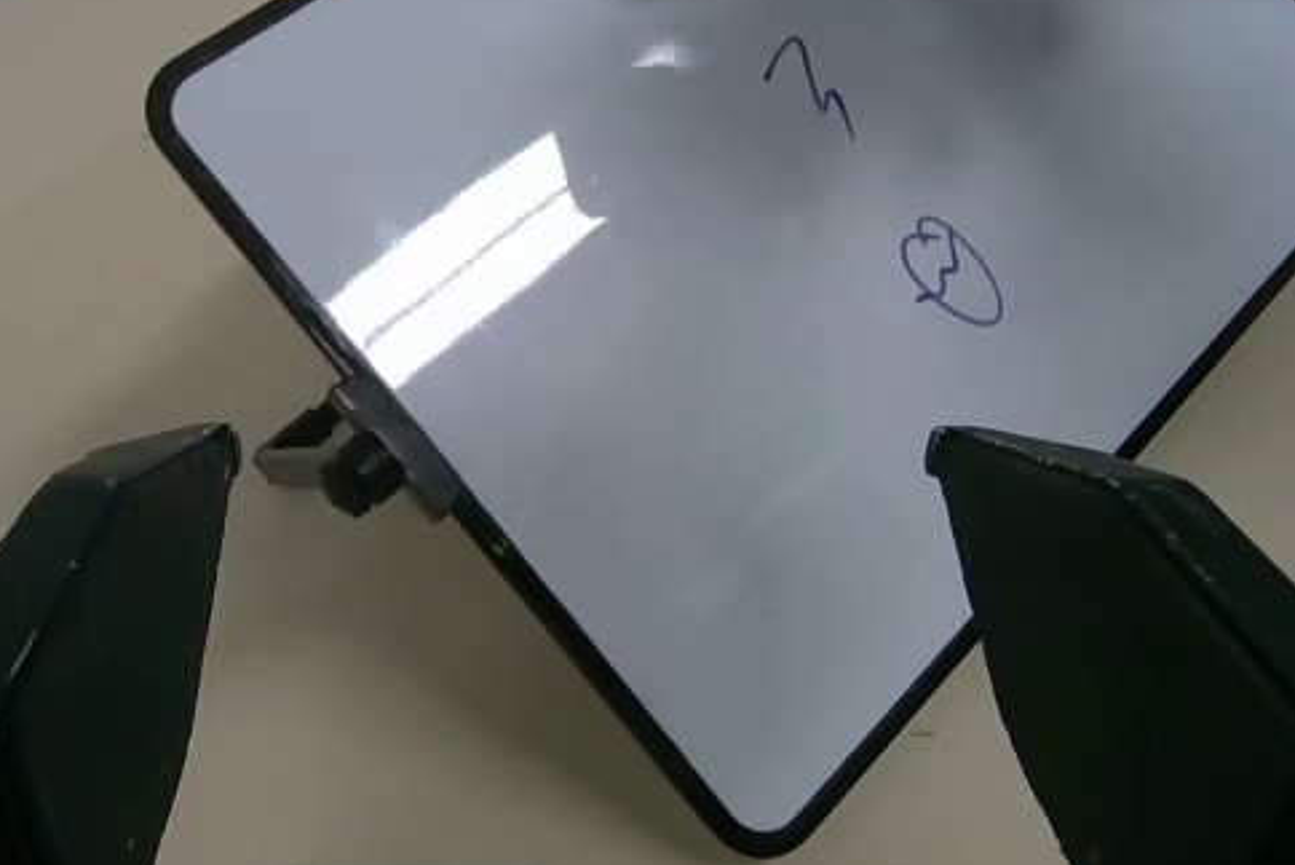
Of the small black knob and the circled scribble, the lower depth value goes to the small black knob.
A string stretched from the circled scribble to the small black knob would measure 146 millimeters.
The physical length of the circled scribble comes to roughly 30 millimeters.
